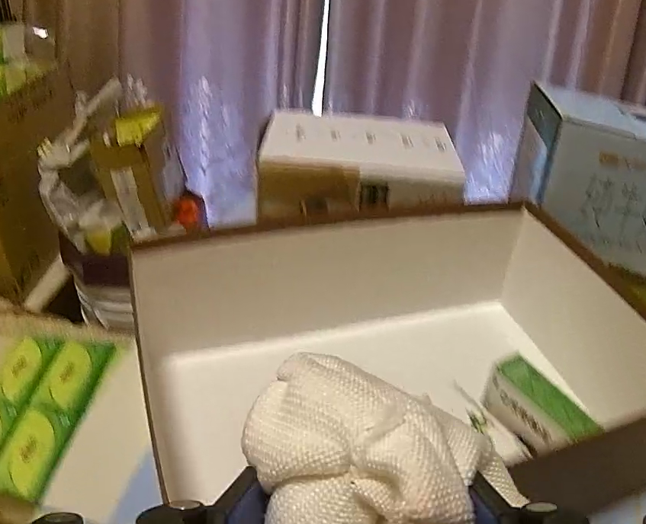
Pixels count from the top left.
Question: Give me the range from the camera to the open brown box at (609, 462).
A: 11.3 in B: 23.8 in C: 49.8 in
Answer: A: 11.3 in

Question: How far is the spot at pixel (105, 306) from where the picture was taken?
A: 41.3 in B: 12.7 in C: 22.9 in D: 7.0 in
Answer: A: 41.3 in

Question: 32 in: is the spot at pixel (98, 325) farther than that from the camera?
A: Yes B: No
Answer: A: Yes

